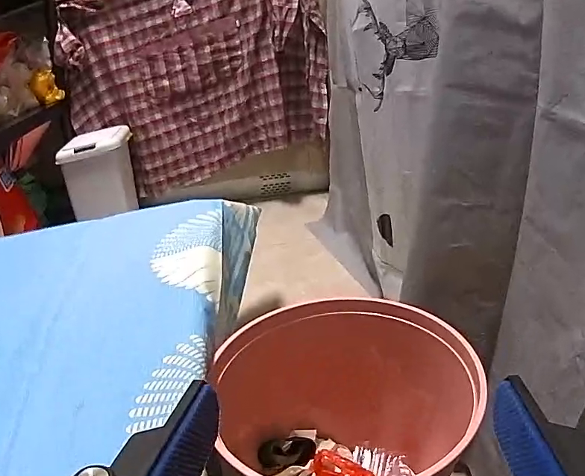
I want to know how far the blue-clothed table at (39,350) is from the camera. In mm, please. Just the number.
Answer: 401
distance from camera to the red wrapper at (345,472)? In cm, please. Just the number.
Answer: 45.0
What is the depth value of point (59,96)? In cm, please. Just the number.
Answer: 121.7
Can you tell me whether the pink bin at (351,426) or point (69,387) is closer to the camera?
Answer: point (69,387)
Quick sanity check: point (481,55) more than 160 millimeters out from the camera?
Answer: yes
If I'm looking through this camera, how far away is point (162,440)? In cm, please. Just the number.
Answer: 8.9
